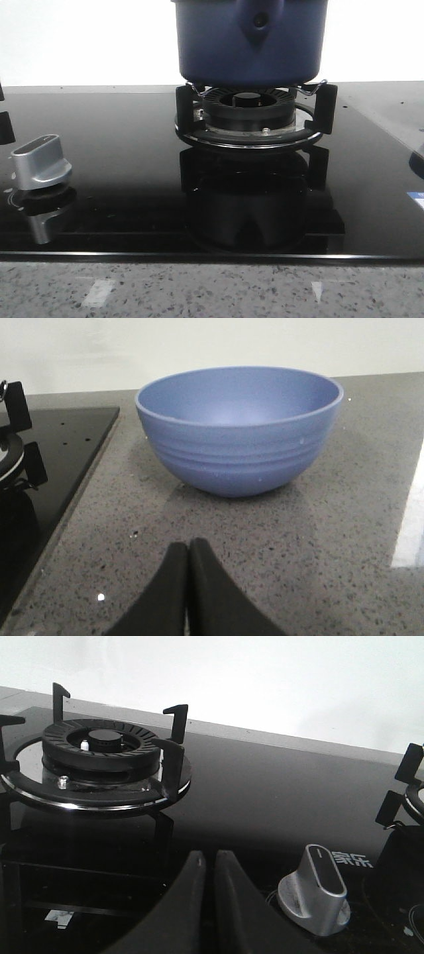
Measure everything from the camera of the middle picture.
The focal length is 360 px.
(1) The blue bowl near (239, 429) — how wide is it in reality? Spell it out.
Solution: Twelve centimetres
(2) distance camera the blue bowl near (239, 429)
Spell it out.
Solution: Twenty centimetres
